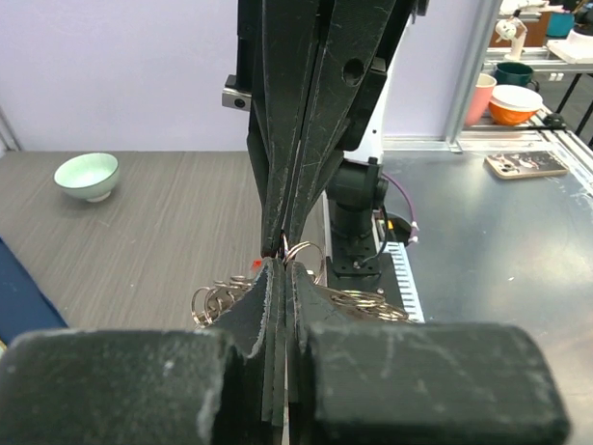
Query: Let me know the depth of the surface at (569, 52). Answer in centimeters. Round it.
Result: Looks like 114 centimeters.
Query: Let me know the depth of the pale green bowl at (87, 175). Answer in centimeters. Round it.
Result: Looks like 71 centimeters.
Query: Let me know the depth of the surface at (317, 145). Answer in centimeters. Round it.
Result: Looks like 15 centimeters.
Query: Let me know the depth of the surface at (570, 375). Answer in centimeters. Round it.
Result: Looks like 45 centimeters.
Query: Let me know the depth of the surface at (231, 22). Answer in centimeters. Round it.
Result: Looks like 69 centimeters.
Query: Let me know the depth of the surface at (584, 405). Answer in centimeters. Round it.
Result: Looks like 42 centimeters.
